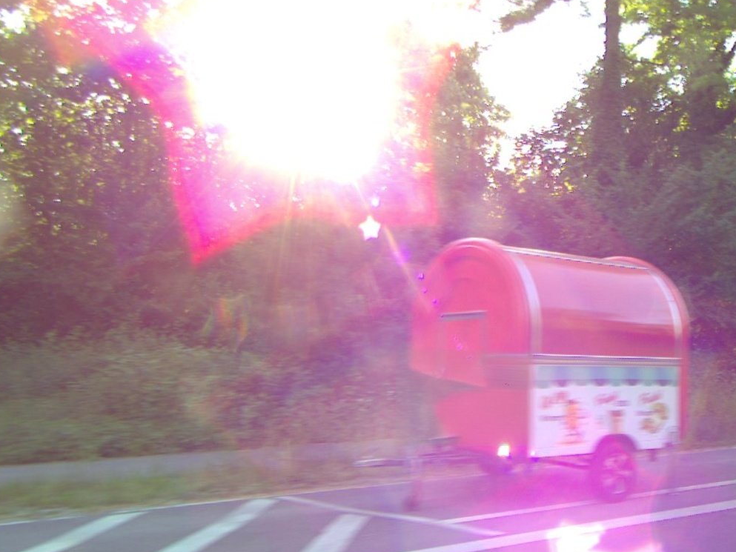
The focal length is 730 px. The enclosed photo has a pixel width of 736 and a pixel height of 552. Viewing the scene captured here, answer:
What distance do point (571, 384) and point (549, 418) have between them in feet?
1.34

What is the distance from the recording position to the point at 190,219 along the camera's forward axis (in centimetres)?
2534

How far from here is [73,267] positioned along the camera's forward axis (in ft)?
76.5

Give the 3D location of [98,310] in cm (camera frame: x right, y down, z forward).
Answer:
(-762, 98, 2182)

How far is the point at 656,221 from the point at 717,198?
397cm

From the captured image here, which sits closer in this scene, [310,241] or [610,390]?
[610,390]

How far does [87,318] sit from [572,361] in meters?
18.4

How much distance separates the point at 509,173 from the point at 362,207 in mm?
4584

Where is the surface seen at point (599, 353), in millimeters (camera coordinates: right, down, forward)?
(2177, 692, 6645)

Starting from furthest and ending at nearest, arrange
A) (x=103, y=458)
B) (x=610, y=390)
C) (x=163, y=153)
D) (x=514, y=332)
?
(x=163, y=153) → (x=103, y=458) → (x=610, y=390) → (x=514, y=332)

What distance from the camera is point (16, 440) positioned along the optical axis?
1024cm

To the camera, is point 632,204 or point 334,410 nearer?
point 334,410

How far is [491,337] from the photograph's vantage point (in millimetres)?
6612

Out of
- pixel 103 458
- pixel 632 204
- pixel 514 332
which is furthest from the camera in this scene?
pixel 632 204

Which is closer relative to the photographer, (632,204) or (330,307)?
(330,307)

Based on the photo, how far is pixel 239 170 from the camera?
28.4 metres

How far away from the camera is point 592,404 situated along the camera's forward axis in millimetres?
6618

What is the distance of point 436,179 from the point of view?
16.3m

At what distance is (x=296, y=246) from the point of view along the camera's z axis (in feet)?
47.7

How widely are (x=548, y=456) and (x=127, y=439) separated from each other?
6.25 m

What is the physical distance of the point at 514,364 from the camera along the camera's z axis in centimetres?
624

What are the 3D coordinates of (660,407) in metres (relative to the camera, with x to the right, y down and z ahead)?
(2.94, 1.27, 7.02)

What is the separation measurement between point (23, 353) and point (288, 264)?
1000 cm
